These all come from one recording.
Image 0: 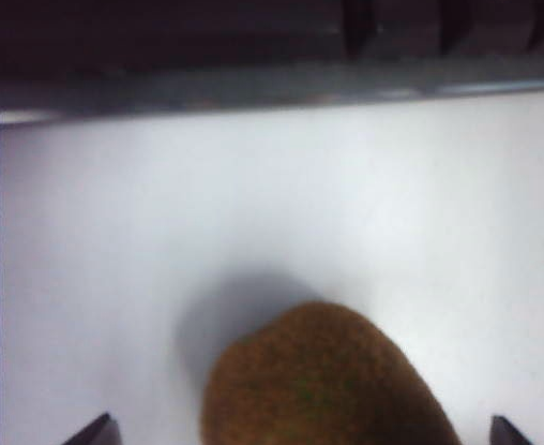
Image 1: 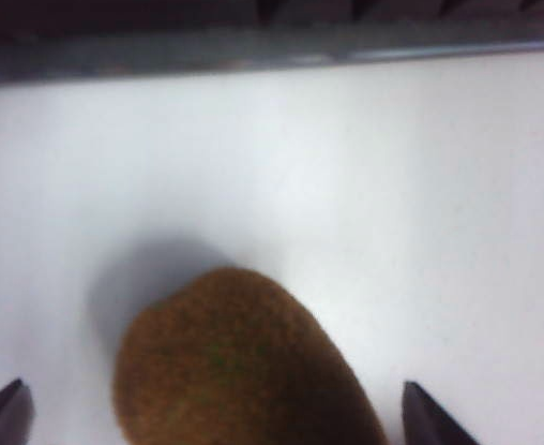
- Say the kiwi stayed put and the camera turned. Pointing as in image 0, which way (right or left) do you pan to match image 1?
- right
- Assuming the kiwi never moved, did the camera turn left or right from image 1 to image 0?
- left
